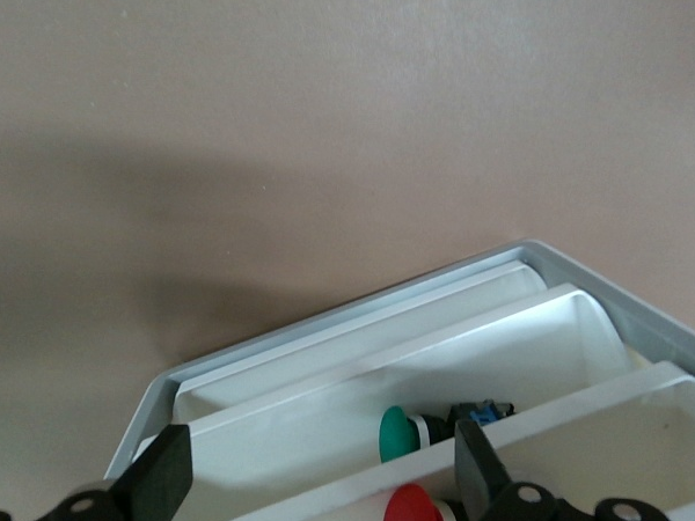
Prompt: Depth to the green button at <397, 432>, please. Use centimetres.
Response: 22.8 centimetres

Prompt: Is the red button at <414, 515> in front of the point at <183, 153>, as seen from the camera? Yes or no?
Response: yes

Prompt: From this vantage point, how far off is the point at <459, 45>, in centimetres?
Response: 26.8 centimetres

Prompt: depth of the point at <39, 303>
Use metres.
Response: 0.299 metres

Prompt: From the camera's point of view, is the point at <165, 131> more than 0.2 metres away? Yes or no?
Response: yes

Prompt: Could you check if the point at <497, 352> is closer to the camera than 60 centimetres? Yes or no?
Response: yes

